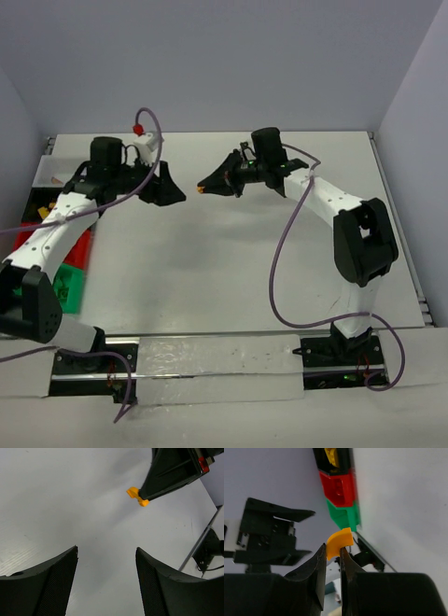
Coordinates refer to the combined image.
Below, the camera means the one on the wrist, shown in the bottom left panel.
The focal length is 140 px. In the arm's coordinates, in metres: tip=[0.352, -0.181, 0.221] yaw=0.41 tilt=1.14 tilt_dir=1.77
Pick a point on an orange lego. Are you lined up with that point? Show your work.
Orange lego: at (136, 496)
Where the gripper would land, going straight down: (72, 556)
Offset right in the picture ≈ 0.053 m
Offset up in the picture ≈ 0.083 m
Picture right, in the arm's axes = (cos(yaw), sin(yaw)) = (cos(0.41), sin(0.41)) = (0.917, 0.399)
Picture up, in the arm's axes = (-sin(yaw), cos(yaw)) = (-0.399, 0.917)
Move = offset right * picture right + offset up * picture up = 0.053 * (0.917, 0.399) + 0.083 * (-0.399, 0.917) = (0.015, 0.097) m
Goal = tip + move = (0.352, -0.181) + (0.015, 0.097) = (0.367, -0.084) m
Distance to move = sqrt(0.015^2 + 0.097^2) = 0.098 m
Lined up (within 0.02 m)? 0.098 >= 0.02, so no
